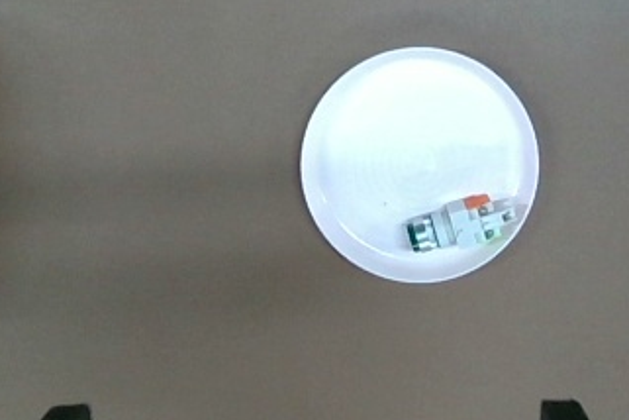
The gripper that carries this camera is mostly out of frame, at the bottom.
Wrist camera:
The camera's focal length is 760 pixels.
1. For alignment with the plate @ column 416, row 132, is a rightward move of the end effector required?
yep
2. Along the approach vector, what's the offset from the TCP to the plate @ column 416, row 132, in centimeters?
around 44.1 centimeters
